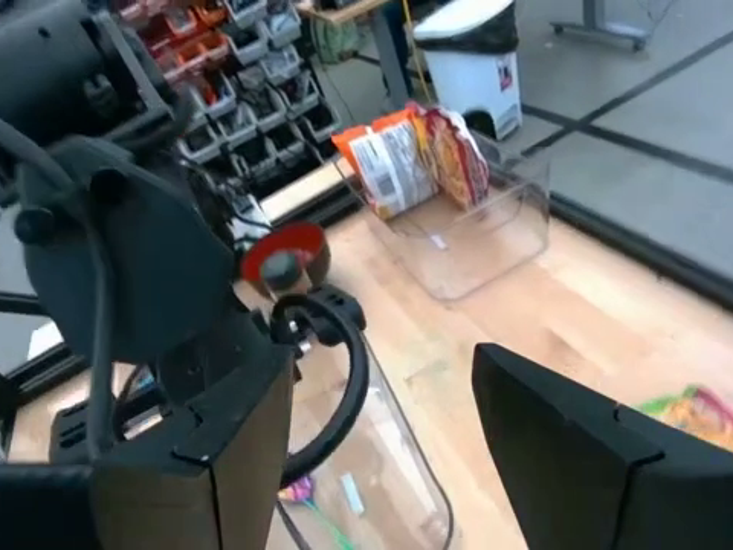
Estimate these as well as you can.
Q1. Compare the depth of point x=649, y=83 and point x=367, y=468; which is closer to the camera?
A1. point x=367, y=468

Q2. What distance is point x=107, y=101 from the camera at (centimeters)?
A2. ~20 cm

Q3. What's the camera depth reading for point x=200, y=141 (centimeters)?
A3. ~211 cm

Q4. Please report the distance between the lens and point x=703, y=145. Report lengths in centimeters.
A4. ~189 cm

